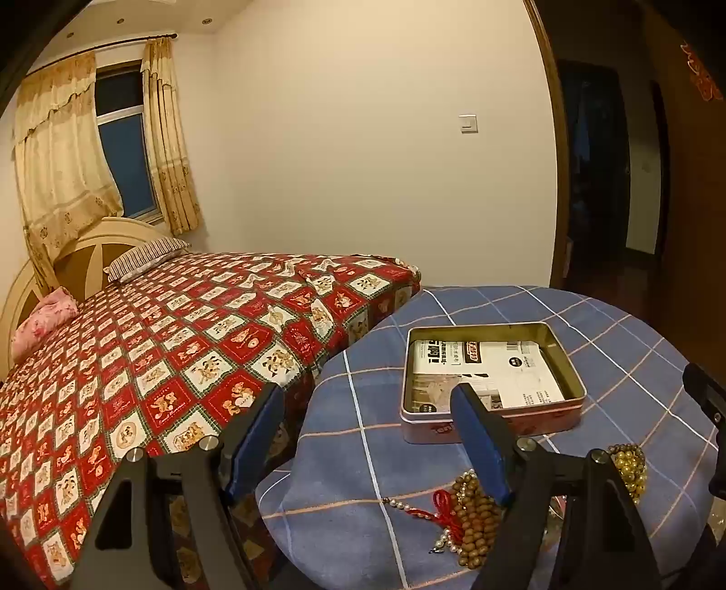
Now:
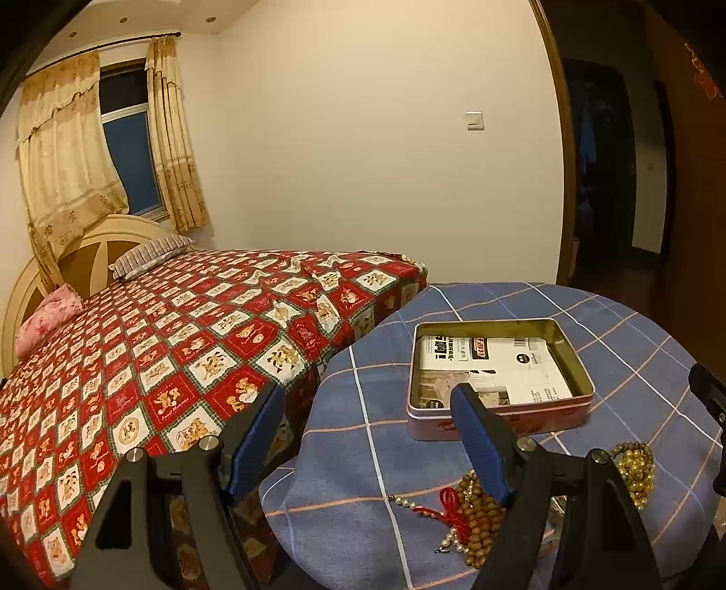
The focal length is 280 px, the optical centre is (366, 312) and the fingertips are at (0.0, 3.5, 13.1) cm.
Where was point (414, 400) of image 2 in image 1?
[407, 404]
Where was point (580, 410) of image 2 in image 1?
[572, 412]
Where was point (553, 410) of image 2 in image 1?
[546, 412]
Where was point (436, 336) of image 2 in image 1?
[429, 340]
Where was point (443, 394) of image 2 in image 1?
[436, 398]
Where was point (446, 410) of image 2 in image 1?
[439, 414]
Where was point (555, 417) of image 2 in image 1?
[547, 420]
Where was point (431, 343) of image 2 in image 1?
[424, 347]
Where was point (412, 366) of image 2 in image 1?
[406, 370]
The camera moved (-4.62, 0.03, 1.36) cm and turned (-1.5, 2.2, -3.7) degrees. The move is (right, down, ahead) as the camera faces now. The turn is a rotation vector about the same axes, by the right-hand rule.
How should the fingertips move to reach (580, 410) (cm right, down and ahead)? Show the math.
In image 1: (572, 412)
Lens distortion: too large to triangulate
Depth by eye ≈ 20.6 cm
Right of the camera ≈ 21.4 cm
Down from the camera ≈ 9.8 cm
Offset = (right, down, depth) - fingertips = (21.4, 9.8, 20.6) - (0.0, 3.5, 13.1) = (21.4, 6.3, 7.5) cm
Would closing now pinch that exact spot? no
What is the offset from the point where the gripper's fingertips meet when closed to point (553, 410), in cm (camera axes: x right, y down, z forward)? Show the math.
In image 1: (546, 412)
Lens distortion: too large to triangulate
Depth by eye ≈ 21.1 cm
Right of the camera ≈ 17.9 cm
Down from the camera ≈ 9.3 cm
Offset = (right, down, depth) - fingertips = (17.9, 9.3, 21.1) - (0.0, 3.5, 13.1) = (17.9, 5.8, 8.0) cm
Would closing now pinch that exact spot? no
